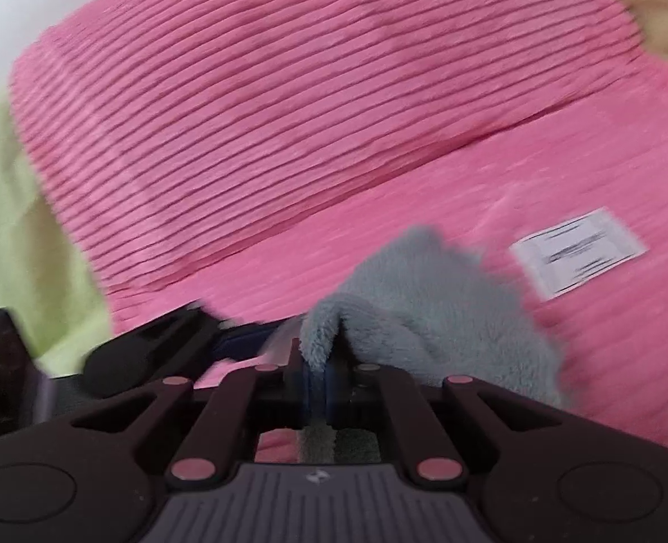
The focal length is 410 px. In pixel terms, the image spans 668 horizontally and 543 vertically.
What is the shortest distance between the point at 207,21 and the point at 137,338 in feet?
1.349

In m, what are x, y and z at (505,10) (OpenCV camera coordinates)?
(0.224, -0.328, 0.424)

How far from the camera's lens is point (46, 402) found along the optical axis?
0.168m

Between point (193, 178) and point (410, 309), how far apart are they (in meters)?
0.428

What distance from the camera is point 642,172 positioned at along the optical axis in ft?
0.921

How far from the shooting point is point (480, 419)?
0.070m

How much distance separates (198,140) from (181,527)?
502mm

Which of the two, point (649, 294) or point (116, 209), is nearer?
point (649, 294)

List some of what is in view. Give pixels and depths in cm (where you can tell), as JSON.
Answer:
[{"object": "white label", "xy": [580, 252], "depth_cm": 25.7}, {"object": "grey fleece cloth", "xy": [434, 314]}]

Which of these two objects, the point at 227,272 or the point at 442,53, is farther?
the point at 227,272

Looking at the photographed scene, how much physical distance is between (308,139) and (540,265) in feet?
1.031

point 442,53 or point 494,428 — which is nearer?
point 494,428

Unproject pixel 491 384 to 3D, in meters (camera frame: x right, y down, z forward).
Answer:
(0.035, 0.026, 0.087)

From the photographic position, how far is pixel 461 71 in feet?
1.473

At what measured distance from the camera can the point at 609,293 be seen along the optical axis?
21.9 cm

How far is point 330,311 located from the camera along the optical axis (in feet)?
0.386

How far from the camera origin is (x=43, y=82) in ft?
1.515

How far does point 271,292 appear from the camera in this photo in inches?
16.64
